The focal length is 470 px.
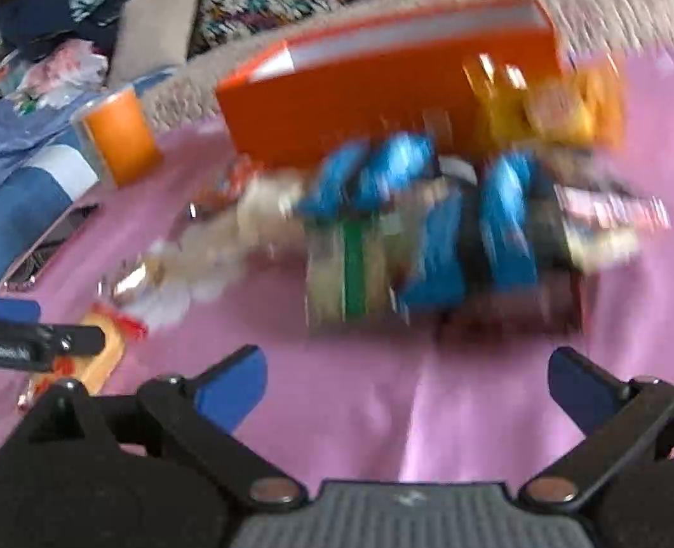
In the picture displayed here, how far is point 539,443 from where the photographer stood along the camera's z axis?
0.172 metres

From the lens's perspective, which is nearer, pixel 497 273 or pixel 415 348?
pixel 497 273

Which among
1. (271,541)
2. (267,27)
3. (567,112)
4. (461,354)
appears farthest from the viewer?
(267,27)

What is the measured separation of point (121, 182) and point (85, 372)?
1.264ft

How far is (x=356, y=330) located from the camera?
0.258 meters

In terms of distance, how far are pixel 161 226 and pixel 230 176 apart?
104 mm

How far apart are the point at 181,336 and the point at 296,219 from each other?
11.0 centimetres

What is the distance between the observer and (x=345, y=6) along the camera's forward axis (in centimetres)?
123.6

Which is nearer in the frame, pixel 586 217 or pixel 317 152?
pixel 586 217

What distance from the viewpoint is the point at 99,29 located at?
1507 mm

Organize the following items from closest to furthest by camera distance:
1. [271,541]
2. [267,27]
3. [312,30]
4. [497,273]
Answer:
[271,541] < [497,273] < [312,30] < [267,27]

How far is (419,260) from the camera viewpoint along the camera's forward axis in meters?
0.224

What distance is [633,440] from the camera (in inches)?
2.47

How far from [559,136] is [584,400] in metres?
0.227

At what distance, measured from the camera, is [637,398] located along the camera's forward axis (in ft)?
0.244

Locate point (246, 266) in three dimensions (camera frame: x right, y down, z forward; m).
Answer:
(-0.066, -0.005, 0.341)

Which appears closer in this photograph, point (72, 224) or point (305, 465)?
point (305, 465)

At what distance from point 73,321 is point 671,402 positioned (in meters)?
0.412

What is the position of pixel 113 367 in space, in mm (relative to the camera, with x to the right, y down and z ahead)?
(-154, 65, 293)

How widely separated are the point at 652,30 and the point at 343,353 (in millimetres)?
894

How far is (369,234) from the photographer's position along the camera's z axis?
0.833 ft

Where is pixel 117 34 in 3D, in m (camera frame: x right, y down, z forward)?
(-0.902, -0.894, 1.541)

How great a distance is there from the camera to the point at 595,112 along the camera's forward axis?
10.28 inches
